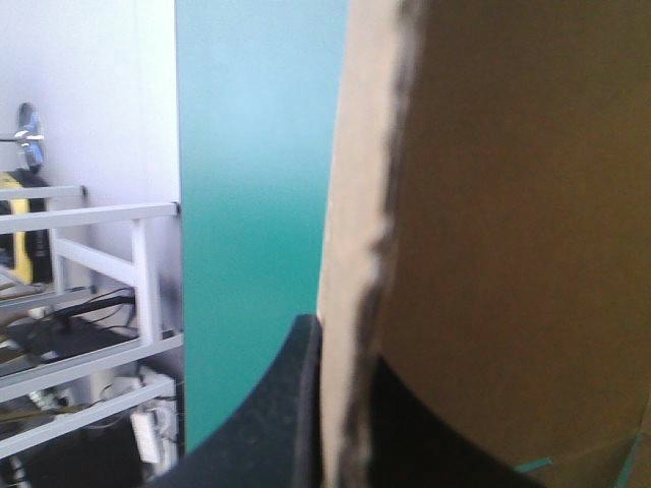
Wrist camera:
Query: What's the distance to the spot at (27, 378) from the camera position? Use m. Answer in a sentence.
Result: The spot at (27, 378) sits 1.746 m from the camera.
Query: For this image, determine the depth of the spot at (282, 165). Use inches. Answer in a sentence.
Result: From the viewpoint of this photo, the spot at (282, 165) is 16.5 in away.
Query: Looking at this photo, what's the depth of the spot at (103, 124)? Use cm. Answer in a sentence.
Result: The range from the camera to the spot at (103, 124) is 219.2 cm.
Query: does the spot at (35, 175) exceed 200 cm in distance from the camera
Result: Yes
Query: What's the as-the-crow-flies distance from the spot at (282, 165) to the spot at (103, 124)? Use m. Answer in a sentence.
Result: The spot at (282, 165) and the spot at (103, 124) are 2.027 m apart.
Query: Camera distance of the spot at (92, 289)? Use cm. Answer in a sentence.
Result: Relative to the camera, the spot at (92, 289) sits at a depth of 252.0 cm.
